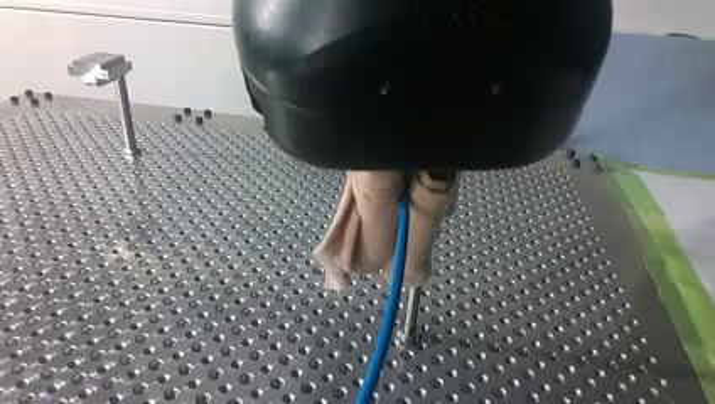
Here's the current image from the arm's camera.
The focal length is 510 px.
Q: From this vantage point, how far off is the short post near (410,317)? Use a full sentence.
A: Along the camera's viewing axis, the short post near (410,317) is 14.0 in out.
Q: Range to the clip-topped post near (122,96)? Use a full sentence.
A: The distance between the lens and the clip-topped post near (122,96) is 22.1 in.
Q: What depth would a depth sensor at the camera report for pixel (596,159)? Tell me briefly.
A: Pixel (596,159) lies at roughly 26.4 in from the camera.
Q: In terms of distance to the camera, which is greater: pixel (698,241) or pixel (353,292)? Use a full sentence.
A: Between pixel (698,241) and pixel (353,292), the more distant from the lens is pixel (698,241).
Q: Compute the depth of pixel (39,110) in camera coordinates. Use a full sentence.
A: From the viewpoint of this photo, pixel (39,110) is 27.1 in away.
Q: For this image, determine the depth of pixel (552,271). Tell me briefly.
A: Looking through the camera, pixel (552,271) is about 17.7 in away.
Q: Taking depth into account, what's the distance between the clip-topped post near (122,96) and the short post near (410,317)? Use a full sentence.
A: Measured point to point, the clip-topped post near (122,96) and the short post near (410,317) are 16.2 in apart.
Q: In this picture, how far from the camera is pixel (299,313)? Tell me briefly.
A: Along the camera's viewing axis, pixel (299,313) is 15.1 in out.
